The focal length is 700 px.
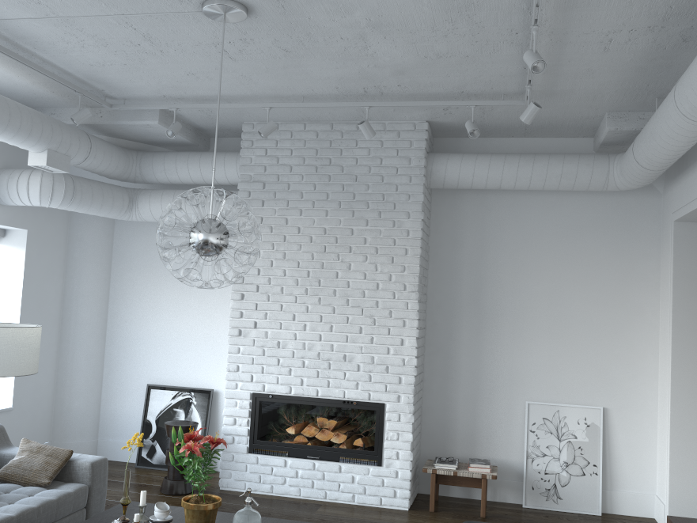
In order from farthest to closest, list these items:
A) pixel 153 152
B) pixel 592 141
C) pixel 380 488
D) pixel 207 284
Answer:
pixel 153 152
pixel 592 141
pixel 380 488
pixel 207 284

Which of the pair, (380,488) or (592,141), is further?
(592,141)

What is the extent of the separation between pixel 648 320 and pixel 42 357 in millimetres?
5469

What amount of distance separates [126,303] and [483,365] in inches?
140

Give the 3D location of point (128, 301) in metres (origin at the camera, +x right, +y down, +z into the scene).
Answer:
(-2.19, 0.39, 7.03)

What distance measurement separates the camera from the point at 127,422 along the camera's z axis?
6936mm

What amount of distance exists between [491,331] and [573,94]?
2221mm

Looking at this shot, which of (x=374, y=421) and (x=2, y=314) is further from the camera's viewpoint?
(x=2, y=314)

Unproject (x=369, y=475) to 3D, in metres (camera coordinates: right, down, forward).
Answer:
(0.18, 1.77, 5.80)

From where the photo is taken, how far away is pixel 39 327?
119 inches

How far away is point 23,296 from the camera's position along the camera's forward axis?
6306 mm

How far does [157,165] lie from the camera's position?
6.54 metres

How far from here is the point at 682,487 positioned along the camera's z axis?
544 centimetres

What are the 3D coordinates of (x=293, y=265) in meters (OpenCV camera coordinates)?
(-0.48, 0.03, 6.06)

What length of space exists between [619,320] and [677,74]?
2.30m

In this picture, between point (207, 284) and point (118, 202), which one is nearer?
point (207, 284)

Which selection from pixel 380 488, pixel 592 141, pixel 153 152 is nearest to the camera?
pixel 380 488

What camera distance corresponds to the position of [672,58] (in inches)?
166

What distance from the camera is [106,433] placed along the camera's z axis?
6974 millimetres

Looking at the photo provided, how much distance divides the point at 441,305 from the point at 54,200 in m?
3.45

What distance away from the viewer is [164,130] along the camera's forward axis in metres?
6.21

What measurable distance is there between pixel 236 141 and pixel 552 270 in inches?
128

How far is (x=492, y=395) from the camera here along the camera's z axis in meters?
6.20
